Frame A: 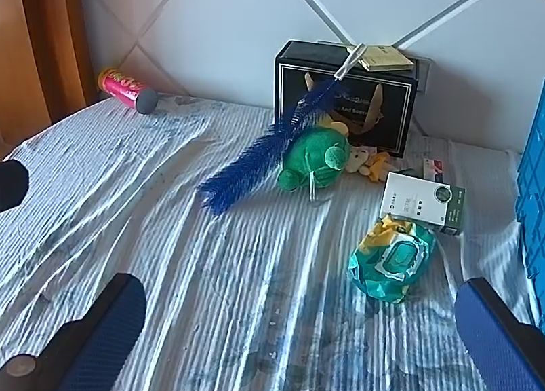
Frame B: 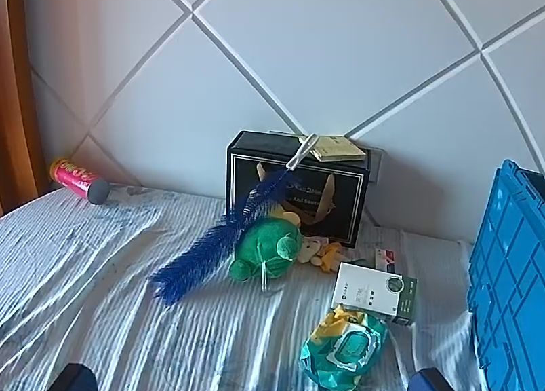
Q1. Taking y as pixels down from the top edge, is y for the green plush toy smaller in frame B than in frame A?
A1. no

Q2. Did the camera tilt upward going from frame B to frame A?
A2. no

